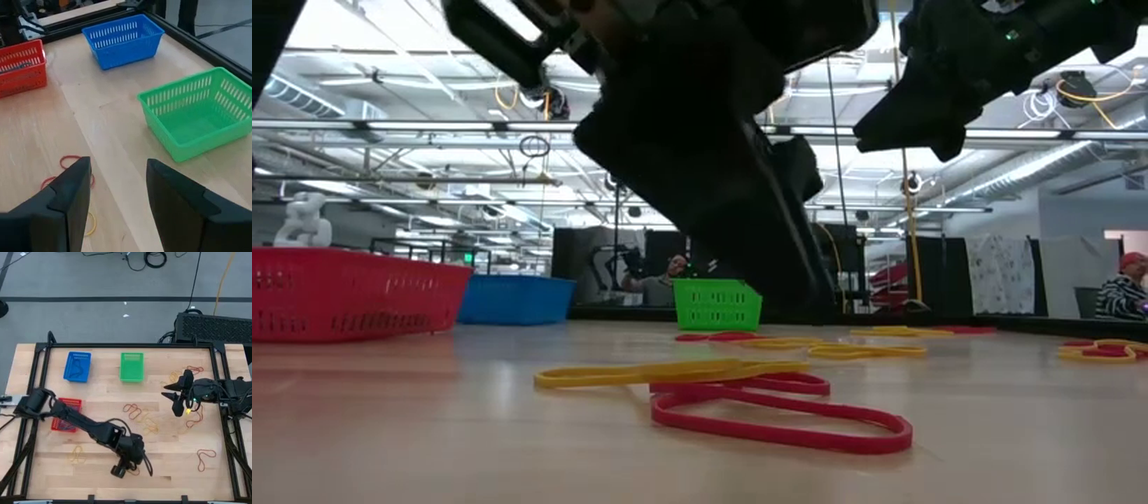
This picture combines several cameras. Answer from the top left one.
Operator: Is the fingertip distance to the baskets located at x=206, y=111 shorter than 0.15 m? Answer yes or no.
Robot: no
